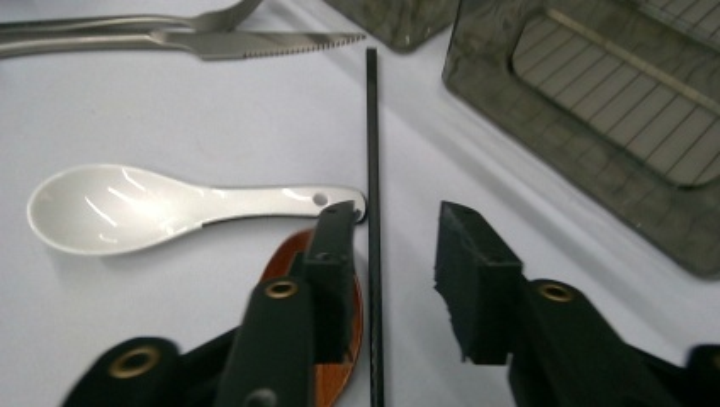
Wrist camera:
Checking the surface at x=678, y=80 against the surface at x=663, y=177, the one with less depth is the surface at x=678, y=80.
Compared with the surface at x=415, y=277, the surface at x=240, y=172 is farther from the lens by 1.1 inches.
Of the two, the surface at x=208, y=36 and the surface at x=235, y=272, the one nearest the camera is the surface at x=235, y=272.
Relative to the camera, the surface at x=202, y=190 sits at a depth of 6.2 inches.
